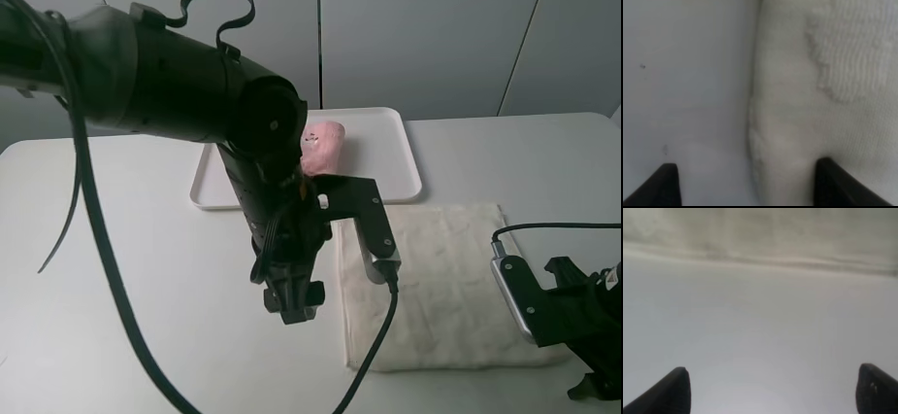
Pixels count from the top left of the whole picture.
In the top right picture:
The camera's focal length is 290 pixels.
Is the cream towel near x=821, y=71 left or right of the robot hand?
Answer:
I'd say right.
